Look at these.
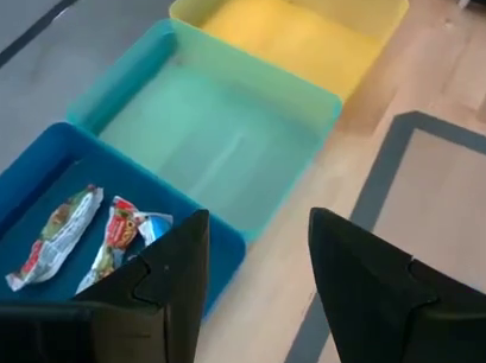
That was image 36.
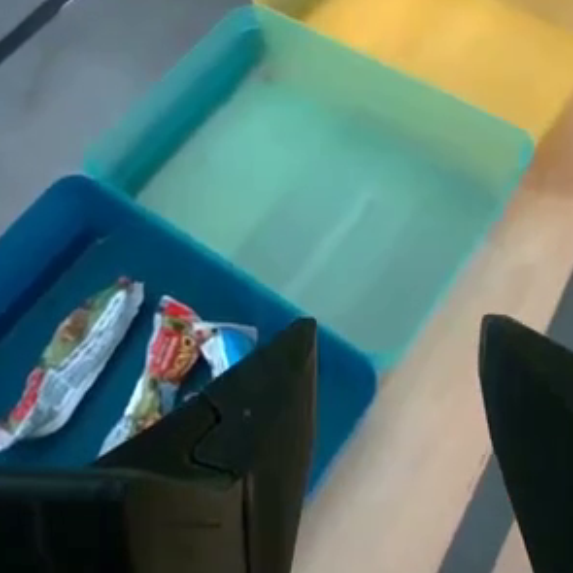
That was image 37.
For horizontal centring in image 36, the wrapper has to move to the right.
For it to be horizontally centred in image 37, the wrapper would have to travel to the right.
